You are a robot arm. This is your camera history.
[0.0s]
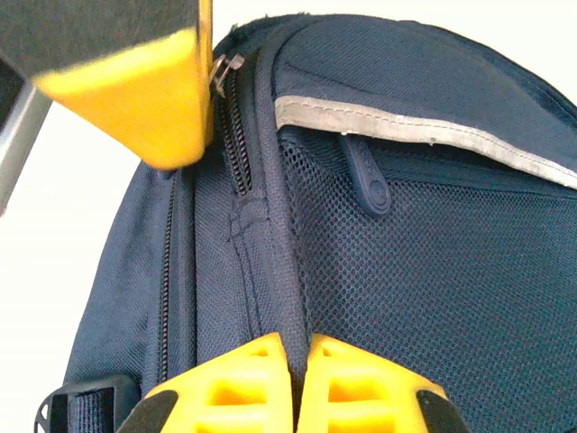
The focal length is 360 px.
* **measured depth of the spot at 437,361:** 11 centimetres
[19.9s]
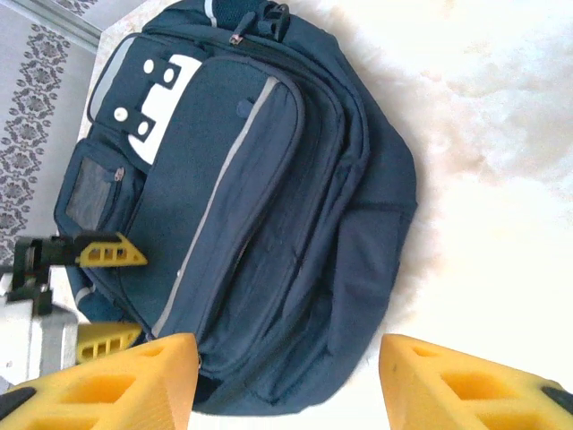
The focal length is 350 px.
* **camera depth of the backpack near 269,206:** 24 centimetres
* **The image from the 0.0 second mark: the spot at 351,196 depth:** 11 centimetres
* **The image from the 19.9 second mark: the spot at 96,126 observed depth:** 40 centimetres
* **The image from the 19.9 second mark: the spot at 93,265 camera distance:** 29 centimetres
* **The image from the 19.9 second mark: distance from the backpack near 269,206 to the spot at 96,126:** 28 centimetres
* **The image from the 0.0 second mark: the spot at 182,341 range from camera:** 10 centimetres
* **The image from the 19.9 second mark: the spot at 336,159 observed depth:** 22 centimetres
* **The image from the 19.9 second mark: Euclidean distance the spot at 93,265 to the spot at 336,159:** 22 centimetres
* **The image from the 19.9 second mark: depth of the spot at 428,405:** 6 centimetres
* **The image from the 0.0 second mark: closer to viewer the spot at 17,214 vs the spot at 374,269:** the spot at 374,269
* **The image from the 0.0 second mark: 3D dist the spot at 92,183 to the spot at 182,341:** 18 centimetres
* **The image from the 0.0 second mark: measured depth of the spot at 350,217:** 11 centimetres
